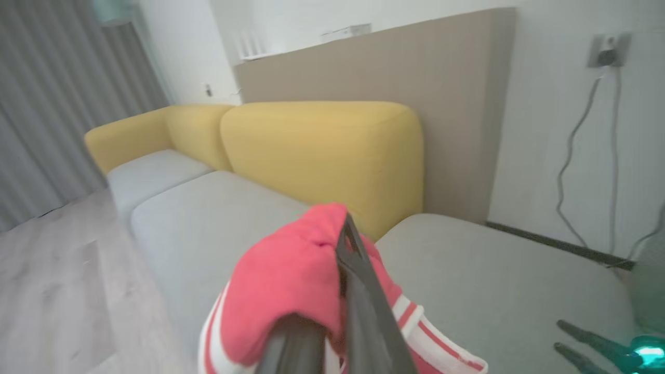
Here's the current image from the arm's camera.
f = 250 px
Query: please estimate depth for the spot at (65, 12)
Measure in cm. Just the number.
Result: 230.6
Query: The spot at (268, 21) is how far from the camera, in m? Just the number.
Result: 1.553
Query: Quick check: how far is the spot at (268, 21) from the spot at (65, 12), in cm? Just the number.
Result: 249.3
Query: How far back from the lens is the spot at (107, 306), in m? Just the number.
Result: 1.206
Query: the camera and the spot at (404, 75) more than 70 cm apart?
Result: yes
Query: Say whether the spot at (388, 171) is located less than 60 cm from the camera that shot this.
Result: no
